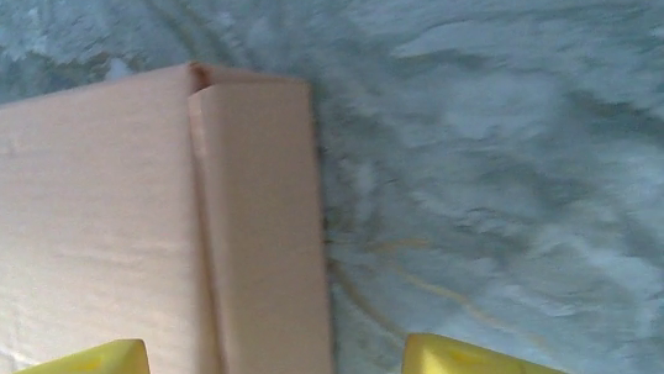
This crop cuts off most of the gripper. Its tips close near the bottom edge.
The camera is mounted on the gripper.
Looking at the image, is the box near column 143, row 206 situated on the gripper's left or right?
Left!
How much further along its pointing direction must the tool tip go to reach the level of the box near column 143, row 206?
0.031 m more.
